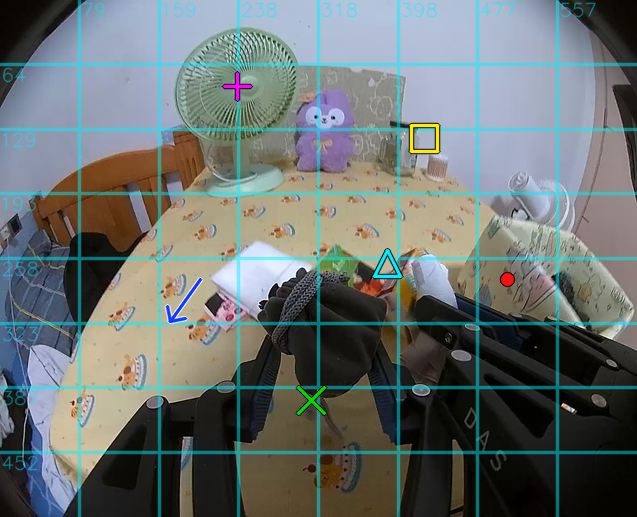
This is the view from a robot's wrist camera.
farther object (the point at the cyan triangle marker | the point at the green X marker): the point at the cyan triangle marker
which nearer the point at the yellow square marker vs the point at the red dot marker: the point at the red dot marker
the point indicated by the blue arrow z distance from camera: 209 mm
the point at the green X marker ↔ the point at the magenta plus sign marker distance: 408 mm
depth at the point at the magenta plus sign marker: 266 mm
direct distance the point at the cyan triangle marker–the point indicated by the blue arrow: 249 mm
